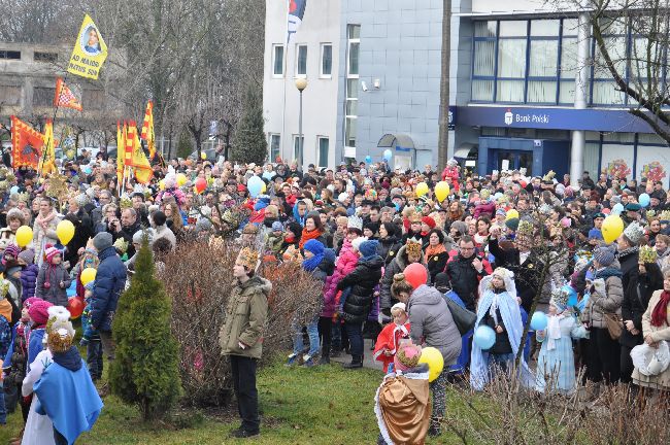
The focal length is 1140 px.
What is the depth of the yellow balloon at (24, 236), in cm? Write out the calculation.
Opposite edges: (24, 225), (24, 247)
Real size: about 30.4 cm
Size in pixels = 247 - 225 = 22 px
Distance from the camera = focal length * real size / size in pixels = 1140 * 30.4 / 22 = 1575.3 cm
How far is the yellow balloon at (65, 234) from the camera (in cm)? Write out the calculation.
Opposite edges: (65, 219), (65, 245)
Real size: about 37.9 cm
Size in pixels = 245 - 219 = 26 px
Distance from the camera = focal length * real size / size in pixels = 1140 * 37.9 / 26 = 1661.8 cm
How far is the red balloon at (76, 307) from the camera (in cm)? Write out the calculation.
Opposite edges: (75, 296), (75, 319)
Real size: about 29.7 cm
Size in pixels = 319 - 296 = 23 px
Distance from the camera = focal length * real size / size in pixels = 1140 * 29.7 / 23 = 1472.1 cm
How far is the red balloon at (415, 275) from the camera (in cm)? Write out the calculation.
Opposite edges: (414, 262), (414, 289)
Real size: about 28.0 cm
Size in pixels = 289 - 262 = 27 px
Distance from the camera = focal length * real size / size in pixels = 1140 * 28.0 / 27 = 1182.2 cm
